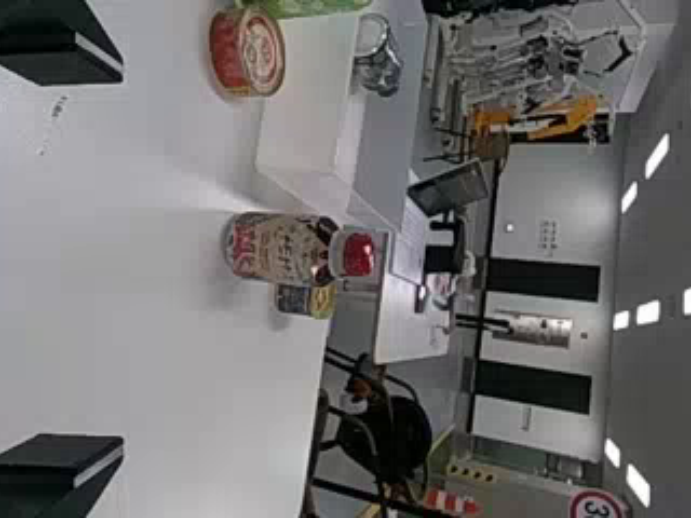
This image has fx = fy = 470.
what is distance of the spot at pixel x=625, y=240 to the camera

About 7.37 m.

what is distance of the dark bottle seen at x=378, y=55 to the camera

About 0.60 m.

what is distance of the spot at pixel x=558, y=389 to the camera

About 7.54 m.

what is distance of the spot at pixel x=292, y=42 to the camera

About 0.45 m.

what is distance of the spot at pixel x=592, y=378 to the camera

About 7.37 m.

